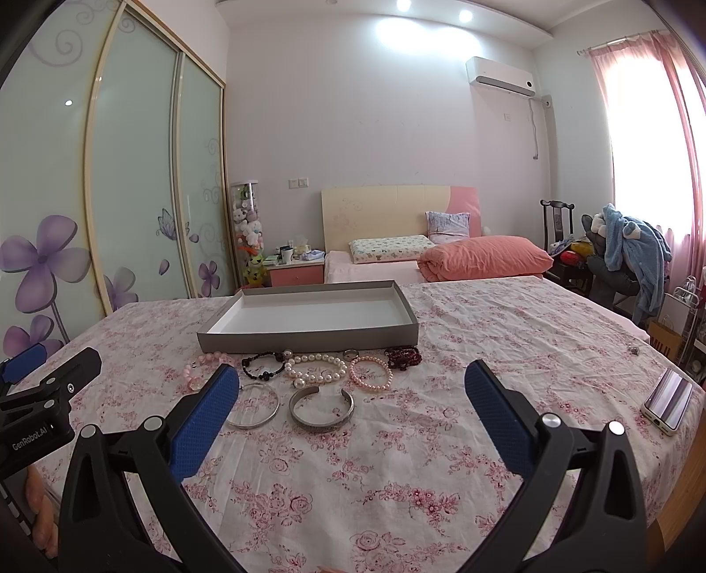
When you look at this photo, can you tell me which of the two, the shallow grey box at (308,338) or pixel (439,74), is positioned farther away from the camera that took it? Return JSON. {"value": "pixel (439,74)"}
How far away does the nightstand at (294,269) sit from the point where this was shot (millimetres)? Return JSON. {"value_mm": 2142}
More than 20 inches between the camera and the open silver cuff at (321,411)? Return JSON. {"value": false}
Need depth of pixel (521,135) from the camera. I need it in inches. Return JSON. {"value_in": 87.7}
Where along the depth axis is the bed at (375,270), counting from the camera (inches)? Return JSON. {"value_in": 71.4}
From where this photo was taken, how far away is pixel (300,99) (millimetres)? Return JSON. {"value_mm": 2036}
